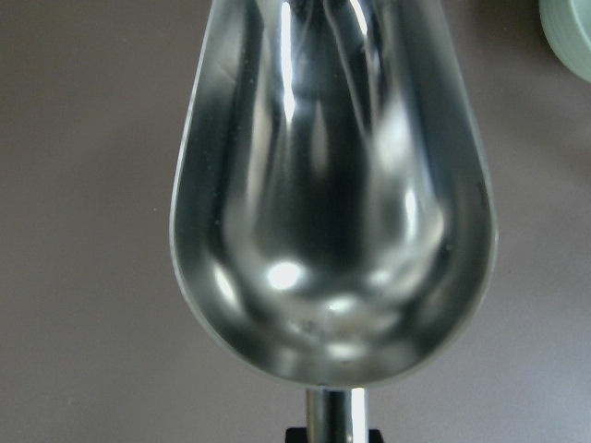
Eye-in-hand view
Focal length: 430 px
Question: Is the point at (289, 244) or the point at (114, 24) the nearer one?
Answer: The point at (289, 244) is closer.

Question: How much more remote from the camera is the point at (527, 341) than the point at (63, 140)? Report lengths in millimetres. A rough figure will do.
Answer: About 69 mm.

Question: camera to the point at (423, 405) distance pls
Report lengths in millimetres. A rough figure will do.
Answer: It's 338 mm away.

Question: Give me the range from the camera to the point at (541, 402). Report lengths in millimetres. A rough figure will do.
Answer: About 355 mm.

